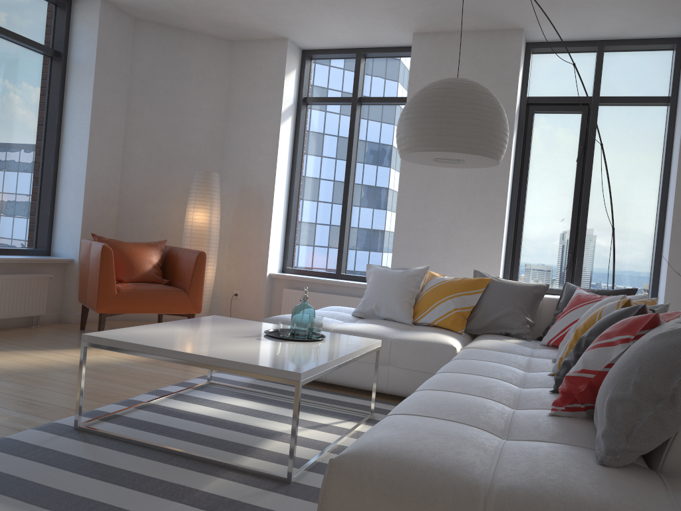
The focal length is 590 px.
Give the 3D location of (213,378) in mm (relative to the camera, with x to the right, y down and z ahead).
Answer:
(-827, 801, 3829)

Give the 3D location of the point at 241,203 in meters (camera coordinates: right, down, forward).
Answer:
(-1.03, -0.54, 6.15)

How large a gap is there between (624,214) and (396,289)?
2.44 meters

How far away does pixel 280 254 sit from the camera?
6.28 metres

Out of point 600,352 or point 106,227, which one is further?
point 106,227

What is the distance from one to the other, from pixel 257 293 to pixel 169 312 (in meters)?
1.31

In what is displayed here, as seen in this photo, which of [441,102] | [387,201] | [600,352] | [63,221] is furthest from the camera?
[387,201]

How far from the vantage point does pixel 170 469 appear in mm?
2320

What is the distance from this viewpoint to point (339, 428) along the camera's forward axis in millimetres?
3035

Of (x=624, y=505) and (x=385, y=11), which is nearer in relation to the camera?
(x=624, y=505)

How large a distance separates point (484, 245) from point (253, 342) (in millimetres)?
3010

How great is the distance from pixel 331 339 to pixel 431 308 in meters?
1.25

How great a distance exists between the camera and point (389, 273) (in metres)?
4.46

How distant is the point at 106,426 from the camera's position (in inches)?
108

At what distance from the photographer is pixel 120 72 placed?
5704 mm

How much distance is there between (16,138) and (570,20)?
4.89m

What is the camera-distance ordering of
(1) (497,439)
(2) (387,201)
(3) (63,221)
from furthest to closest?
(2) (387,201) → (3) (63,221) → (1) (497,439)

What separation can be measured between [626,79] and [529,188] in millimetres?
1267

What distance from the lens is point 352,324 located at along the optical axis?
13.0 feet

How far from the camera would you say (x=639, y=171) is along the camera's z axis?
17.3ft

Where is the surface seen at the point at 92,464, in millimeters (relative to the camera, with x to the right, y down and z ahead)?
(-965, 812, 2298)

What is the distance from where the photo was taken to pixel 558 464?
5.00 ft

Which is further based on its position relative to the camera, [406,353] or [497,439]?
[406,353]
